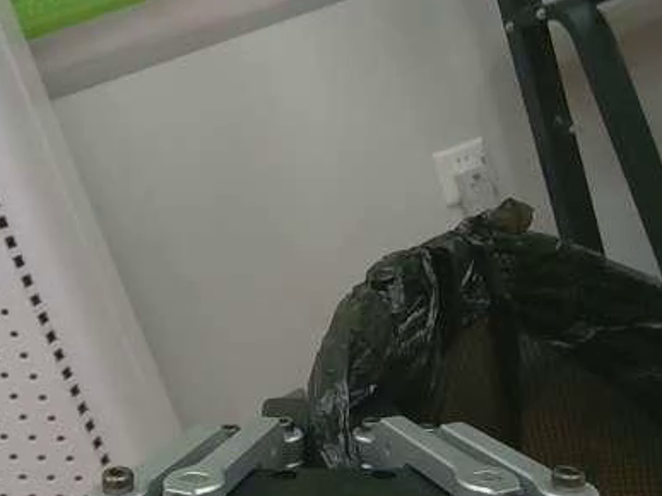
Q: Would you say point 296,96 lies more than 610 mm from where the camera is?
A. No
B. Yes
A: B. Yes
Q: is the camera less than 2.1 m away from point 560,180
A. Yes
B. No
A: A. Yes
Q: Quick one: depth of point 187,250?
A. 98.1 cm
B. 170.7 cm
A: A. 98.1 cm
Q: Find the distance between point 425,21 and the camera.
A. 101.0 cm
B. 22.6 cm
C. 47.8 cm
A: A. 101.0 cm
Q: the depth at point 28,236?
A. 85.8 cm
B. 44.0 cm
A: B. 44.0 cm
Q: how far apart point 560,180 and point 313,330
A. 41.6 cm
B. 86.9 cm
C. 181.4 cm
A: A. 41.6 cm
